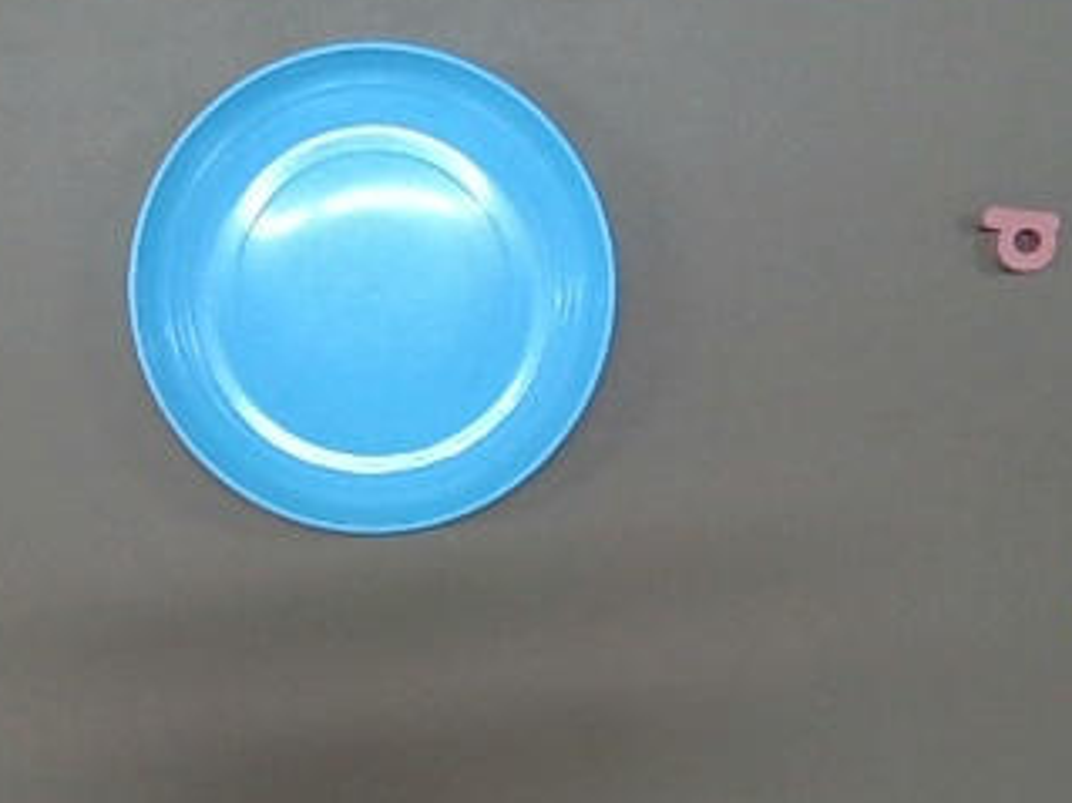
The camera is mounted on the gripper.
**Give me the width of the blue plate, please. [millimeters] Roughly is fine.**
196

